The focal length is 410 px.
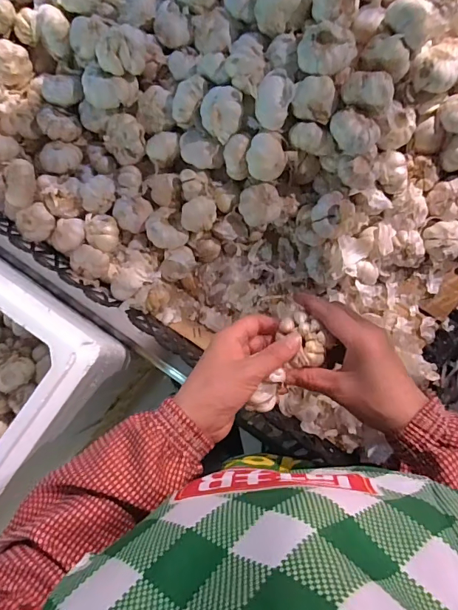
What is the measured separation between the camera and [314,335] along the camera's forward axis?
0.38m

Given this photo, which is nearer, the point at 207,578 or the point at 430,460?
the point at 207,578

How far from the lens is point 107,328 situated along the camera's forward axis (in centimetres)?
59.7

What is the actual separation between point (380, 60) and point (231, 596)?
52.6cm

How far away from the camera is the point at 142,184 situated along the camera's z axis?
0.56 meters

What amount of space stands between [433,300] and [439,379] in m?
0.11

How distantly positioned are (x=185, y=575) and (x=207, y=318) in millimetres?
425

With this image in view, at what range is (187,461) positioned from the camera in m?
0.33

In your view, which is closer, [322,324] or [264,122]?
[322,324]

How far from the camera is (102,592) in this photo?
19.4cm

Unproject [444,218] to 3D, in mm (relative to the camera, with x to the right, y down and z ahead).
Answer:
(277, -111, 533)

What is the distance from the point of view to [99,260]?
21.52 inches

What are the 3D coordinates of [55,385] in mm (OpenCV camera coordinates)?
(-178, 82, 426)

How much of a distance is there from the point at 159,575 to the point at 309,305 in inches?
9.94

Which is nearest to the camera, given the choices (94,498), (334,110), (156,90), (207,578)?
(207,578)

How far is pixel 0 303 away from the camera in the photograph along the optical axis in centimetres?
44.1

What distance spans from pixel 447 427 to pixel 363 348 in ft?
0.28

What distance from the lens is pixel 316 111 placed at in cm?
48.0

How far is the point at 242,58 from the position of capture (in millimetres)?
476

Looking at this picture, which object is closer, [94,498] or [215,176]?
[94,498]

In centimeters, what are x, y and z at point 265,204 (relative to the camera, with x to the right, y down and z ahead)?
(4.6, -12.6, 52.1)

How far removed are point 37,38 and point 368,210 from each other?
505mm

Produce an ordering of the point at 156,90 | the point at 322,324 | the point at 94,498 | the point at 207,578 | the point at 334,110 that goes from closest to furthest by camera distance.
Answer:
1. the point at 207,578
2. the point at 94,498
3. the point at 322,324
4. the point at 334,110
5. the point at 156,90
